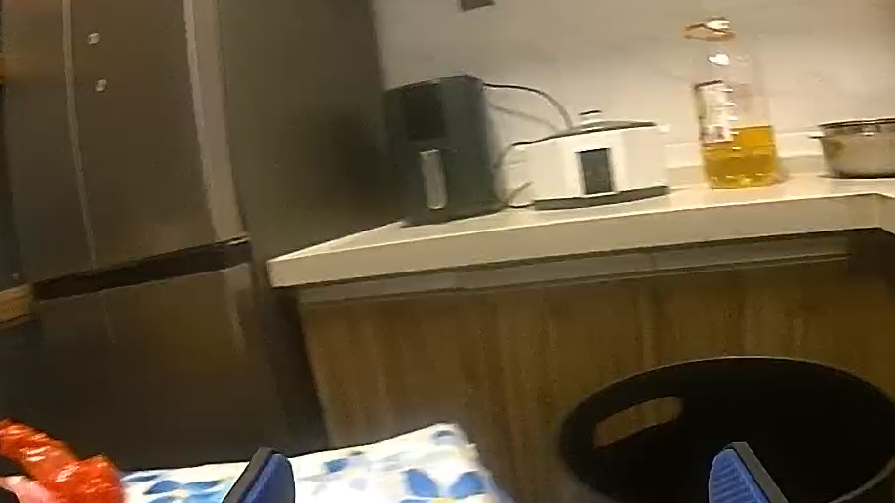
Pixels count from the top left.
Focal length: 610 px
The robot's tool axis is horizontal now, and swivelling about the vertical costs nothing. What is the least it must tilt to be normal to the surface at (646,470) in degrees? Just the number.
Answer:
16
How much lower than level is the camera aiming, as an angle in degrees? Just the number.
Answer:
5
